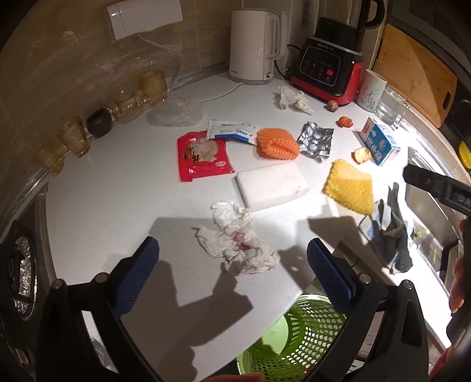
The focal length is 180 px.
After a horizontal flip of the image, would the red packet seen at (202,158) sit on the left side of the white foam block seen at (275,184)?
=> No
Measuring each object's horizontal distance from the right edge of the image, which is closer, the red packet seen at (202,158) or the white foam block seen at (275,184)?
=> The white foam block
